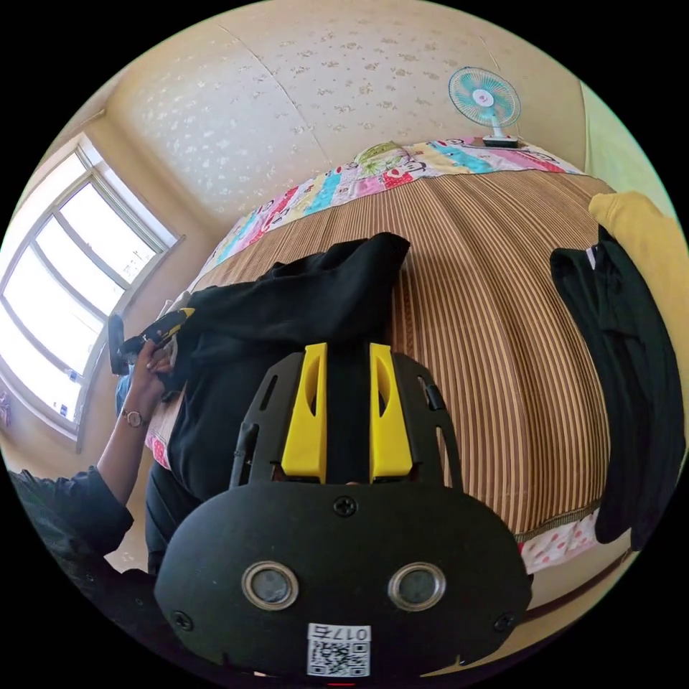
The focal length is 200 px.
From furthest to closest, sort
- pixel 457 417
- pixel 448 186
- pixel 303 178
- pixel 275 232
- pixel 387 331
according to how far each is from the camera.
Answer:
pixel 303 178 → pixel 275 232 → pixel 448 186 → pixel 387 331 → pixel 457 417

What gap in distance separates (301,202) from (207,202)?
1283mm

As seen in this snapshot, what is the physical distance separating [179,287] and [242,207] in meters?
0.933

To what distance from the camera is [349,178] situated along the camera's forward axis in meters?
0.894

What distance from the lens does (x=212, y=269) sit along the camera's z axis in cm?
102.5

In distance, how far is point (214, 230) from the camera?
1627 millimetres

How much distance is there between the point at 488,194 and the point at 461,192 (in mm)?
80

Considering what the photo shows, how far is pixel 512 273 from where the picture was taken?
248mm

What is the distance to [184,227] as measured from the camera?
1.369 m

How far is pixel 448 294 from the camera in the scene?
281 mm

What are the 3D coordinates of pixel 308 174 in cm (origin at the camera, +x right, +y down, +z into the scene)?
(-27.8, -137.0, 119.4)

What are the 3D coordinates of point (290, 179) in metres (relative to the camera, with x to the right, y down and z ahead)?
(-0.430, -1.372, 1.224)

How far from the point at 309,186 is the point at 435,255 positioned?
128.5cm

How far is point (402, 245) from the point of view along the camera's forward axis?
302 mm

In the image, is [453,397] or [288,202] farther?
[288,202]

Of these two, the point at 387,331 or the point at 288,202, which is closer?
the point at 387,331

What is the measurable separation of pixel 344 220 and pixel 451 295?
47.9 cm

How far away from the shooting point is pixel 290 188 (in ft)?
4.247

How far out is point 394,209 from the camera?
495 millimetres

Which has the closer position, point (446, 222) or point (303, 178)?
point (446, 222)

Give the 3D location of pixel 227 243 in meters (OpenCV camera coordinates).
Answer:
(-0.882, -0.806, 1.238)

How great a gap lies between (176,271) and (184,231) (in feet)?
1.456

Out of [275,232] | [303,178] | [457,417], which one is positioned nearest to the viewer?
[457,417]
